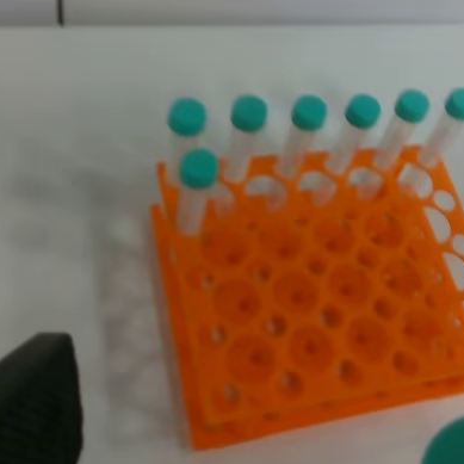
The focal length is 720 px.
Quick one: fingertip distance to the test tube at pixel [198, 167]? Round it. 28 centimeters
